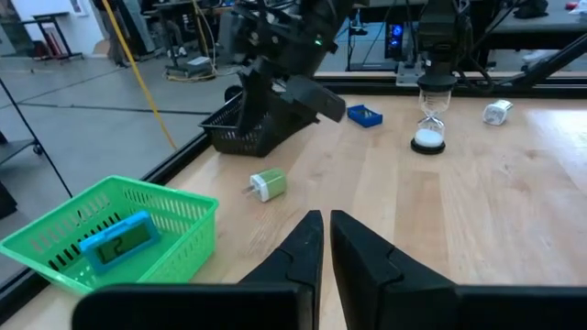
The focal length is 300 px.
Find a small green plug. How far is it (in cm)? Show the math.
Pixel: (269, 186)
Opposite edges: (260, 172), (272, 197)
Apparent size = √((272 − 260)² + (197 − 172)²) = 28 px
Real size ≈ 3.3 cm
Distance = focal length × real size / apparent size = 300 × 3.3 / 28 = 35.4 cm
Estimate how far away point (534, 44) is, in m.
0.78
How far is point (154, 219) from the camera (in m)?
0.31
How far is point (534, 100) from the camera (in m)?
0.53
